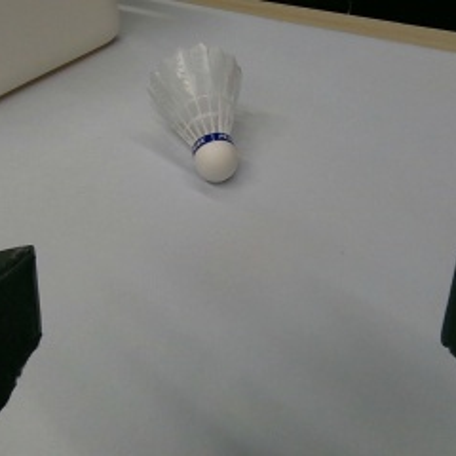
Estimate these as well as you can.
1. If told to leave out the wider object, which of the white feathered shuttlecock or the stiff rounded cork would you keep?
the stiff rounded cork
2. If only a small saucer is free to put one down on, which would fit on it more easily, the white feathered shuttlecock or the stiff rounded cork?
the stiff rounded cork
